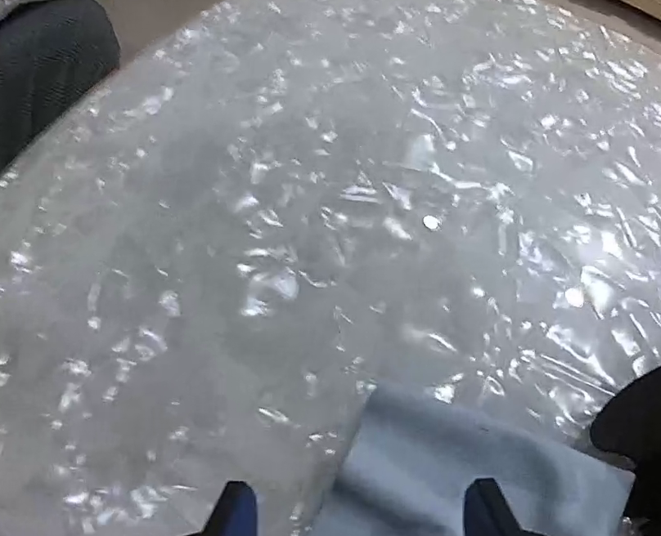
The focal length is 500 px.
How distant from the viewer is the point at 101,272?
0.596 feet

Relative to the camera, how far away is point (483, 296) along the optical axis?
162mm

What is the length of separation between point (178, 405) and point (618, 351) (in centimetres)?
14.6

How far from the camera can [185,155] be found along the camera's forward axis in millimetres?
211

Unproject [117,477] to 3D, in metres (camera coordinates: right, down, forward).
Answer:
(-0.069, 0.063, 0.138)

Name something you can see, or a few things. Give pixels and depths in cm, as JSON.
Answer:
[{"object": "shiny white table", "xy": [276, 214], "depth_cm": 18.8}, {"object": "folded light blue cloth", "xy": [438, 502], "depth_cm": 12.0}]

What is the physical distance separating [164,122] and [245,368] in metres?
0.14

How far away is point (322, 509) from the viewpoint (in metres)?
0.12

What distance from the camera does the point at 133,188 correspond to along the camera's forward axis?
20.4 cm

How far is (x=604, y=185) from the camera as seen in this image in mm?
187

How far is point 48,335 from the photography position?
169 millimetres

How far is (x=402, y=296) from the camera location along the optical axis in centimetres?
16.4

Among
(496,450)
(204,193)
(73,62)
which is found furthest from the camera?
(73,62)

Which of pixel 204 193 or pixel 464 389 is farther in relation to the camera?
pixel 204 193

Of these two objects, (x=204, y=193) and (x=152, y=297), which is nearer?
(x=152, y=297)

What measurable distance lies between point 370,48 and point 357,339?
16.4cm

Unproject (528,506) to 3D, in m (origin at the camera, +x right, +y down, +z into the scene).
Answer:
(0.053, 0.063, 0.116)

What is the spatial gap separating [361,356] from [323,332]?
0.048 ft
